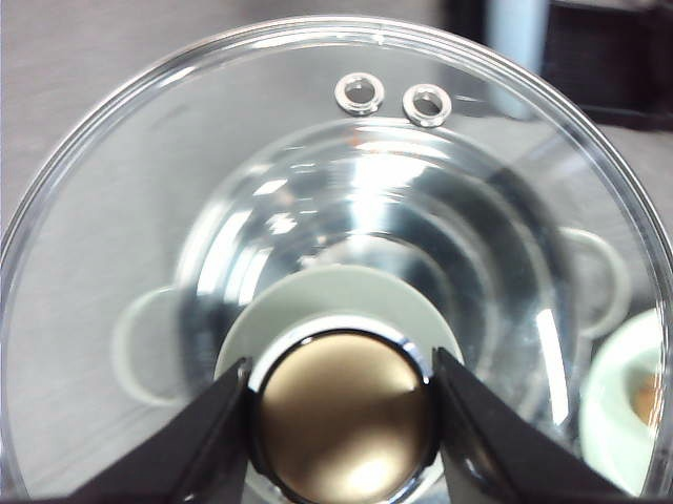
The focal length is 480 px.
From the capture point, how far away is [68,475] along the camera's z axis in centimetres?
38.9

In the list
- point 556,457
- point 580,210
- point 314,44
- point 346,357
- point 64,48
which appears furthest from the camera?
point 64,48

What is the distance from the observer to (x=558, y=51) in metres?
0.47

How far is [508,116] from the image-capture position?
181 mm

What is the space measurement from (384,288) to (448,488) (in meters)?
0.06

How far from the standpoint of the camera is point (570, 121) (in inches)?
6.93

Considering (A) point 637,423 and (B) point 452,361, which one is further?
(A) point 637,423

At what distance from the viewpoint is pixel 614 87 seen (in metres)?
0.46

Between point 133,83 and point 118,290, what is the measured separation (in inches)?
11.69

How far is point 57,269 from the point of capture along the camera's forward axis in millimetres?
419

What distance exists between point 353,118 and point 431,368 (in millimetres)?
119

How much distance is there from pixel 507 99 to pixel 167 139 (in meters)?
0.34

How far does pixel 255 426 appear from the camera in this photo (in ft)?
0.28

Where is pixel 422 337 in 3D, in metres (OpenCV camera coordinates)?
(0.017, 0.020, 0.110)

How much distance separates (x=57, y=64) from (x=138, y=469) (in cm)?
50.3

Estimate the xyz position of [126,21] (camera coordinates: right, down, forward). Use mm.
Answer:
(-214, -221, 460)

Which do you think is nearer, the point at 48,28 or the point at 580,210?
the point at 580,210

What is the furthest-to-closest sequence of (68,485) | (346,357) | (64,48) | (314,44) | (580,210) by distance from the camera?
(64,48), (68,485), (580,210), (314,44), (346,357)

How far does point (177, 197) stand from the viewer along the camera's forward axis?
0.43m

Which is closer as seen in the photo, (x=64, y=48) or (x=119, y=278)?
(x=119, y=278)

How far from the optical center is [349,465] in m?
0.08

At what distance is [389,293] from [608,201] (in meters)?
0.11

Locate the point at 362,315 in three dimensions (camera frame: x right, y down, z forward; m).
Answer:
(0.002, 0.013, 0.093)
